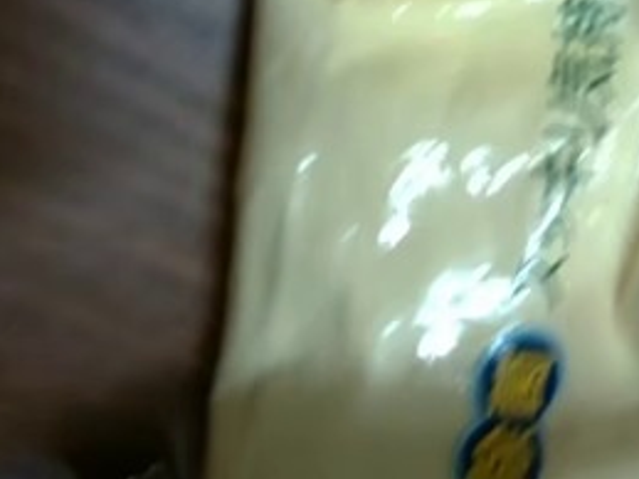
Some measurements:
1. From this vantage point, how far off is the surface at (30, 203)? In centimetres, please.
8.7 cm
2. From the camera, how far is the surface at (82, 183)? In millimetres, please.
89 mm
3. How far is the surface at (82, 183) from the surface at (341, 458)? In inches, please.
1.7 in
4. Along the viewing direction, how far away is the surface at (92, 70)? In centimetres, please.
8.6 cm
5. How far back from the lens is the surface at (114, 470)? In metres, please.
0.098 m
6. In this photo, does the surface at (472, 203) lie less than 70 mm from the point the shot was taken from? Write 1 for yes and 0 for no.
0
